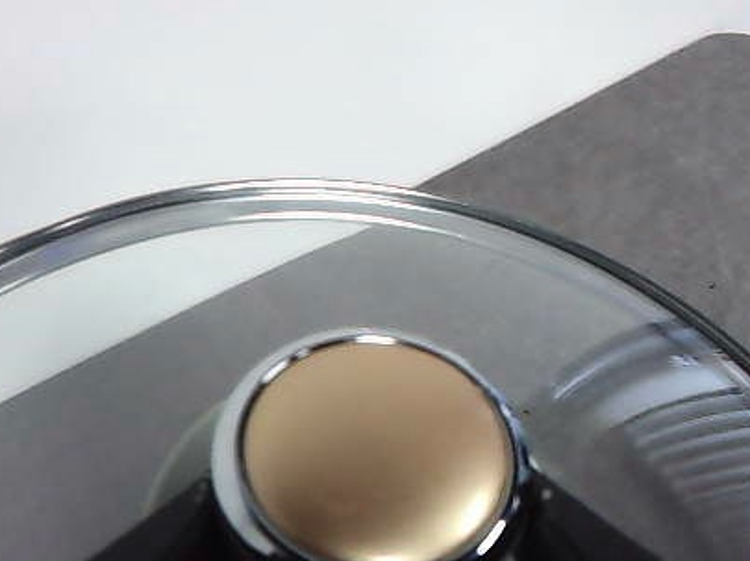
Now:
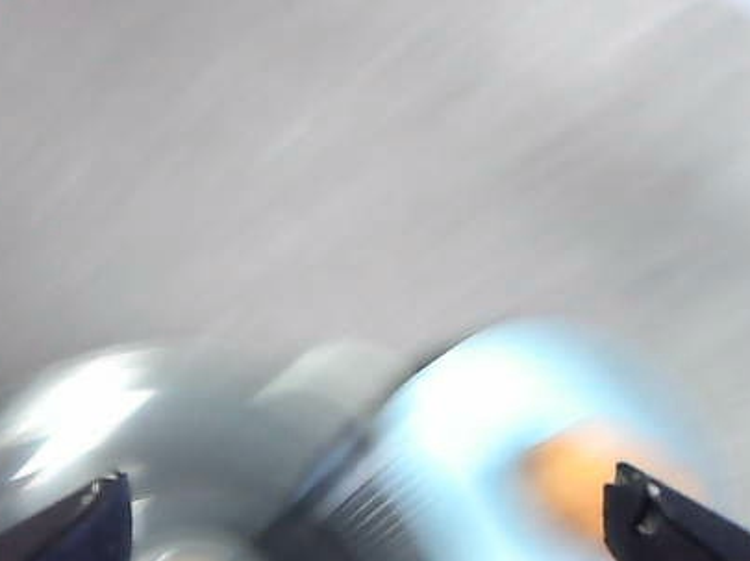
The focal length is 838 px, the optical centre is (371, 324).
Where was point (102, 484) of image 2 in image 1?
moved
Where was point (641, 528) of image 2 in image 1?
on the gripper
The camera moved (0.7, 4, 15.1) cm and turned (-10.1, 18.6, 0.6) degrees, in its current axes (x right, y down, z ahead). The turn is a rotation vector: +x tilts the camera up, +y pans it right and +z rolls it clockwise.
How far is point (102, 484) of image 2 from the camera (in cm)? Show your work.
In image 1: it moved, so can't triangulate
Depth ~ 10.7 cm
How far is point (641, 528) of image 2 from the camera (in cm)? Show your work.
In image 1: it moves with the camera, so can't triangulate
Depth ~ 10.2 cm
